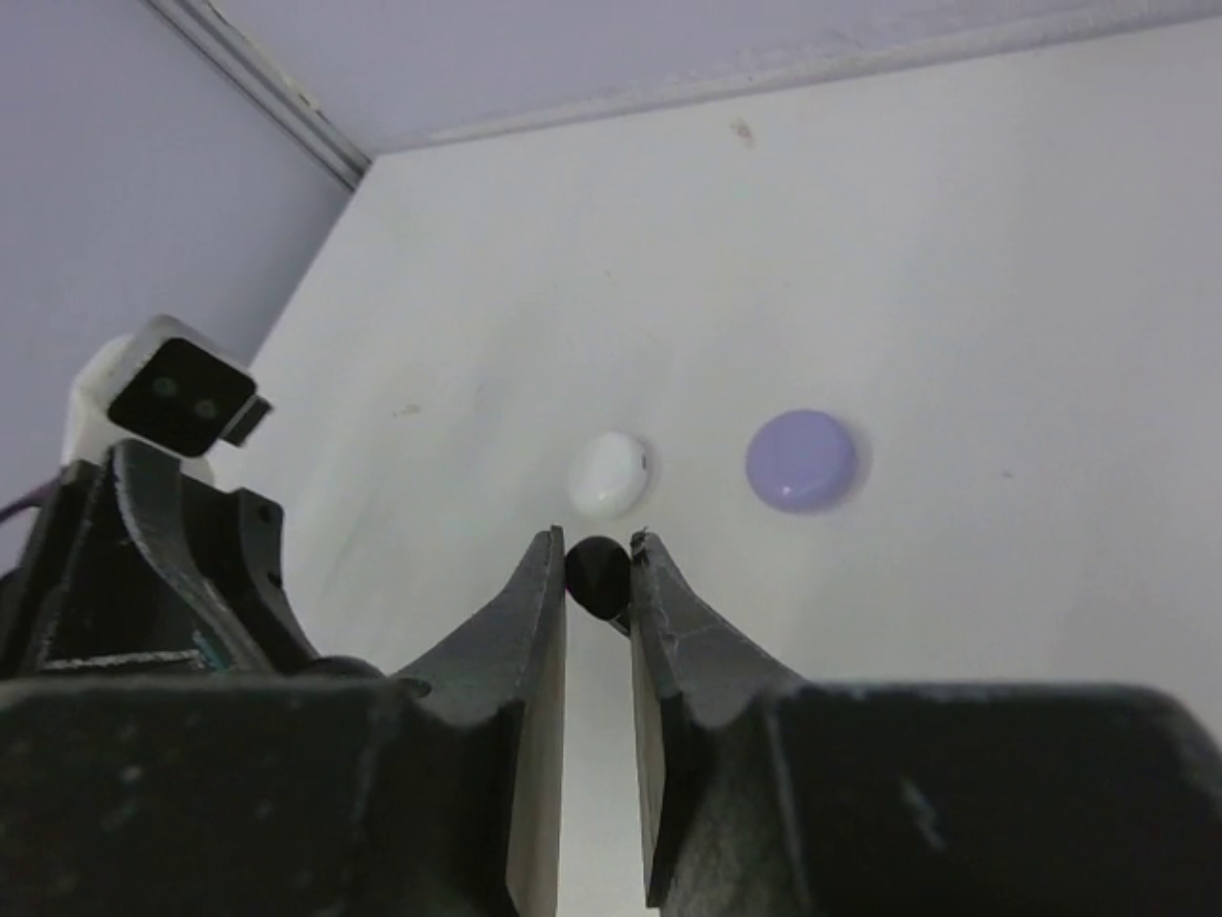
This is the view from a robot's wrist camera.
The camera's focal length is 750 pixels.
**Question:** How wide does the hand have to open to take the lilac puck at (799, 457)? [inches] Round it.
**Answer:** About 2 inches.

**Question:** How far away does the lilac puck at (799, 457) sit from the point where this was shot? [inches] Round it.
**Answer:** Close to 13 inches.

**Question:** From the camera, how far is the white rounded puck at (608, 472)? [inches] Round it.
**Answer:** It's roughly 16 inches from the lens.

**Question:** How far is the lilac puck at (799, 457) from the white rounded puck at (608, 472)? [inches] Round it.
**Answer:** 4 inches

